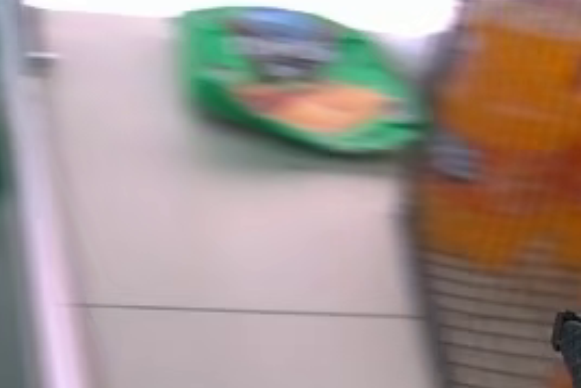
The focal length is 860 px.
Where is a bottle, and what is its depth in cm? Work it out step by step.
Position in the image: (501, 135)
Opposite edges: (455, 71), (572, 96)
Size in pixels = √((572 - 455)² + (96 - 71)²) = 120 px
True size ≈ 4.9 cm
Depth = focal length · true size / size in pixels = 860 · 4.9 / 120 = 35.1 cm
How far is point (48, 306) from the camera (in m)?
0.24
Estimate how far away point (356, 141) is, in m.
0.48
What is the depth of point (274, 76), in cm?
53.6
